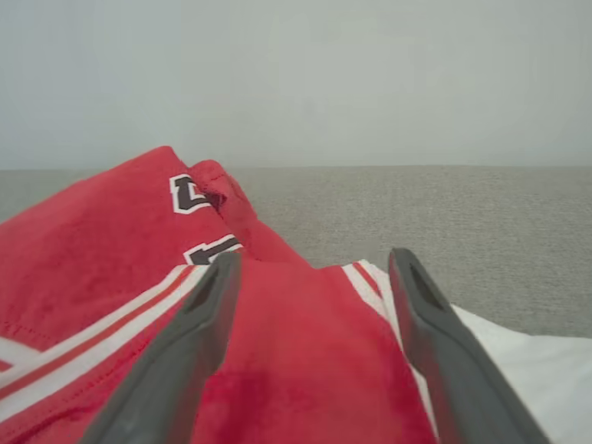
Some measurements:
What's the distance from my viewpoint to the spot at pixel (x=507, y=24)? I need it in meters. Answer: Approx. 0.377 m
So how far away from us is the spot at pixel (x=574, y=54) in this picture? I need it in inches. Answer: Approx. 14.7 in
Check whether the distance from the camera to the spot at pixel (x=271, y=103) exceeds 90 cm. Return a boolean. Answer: False
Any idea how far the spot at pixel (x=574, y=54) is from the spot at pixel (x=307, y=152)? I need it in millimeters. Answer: Approx. 314 mm
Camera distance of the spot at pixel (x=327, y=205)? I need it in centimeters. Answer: Approx. 27.6 cm
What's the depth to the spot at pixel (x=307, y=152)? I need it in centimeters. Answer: Approx. 50.2 cm
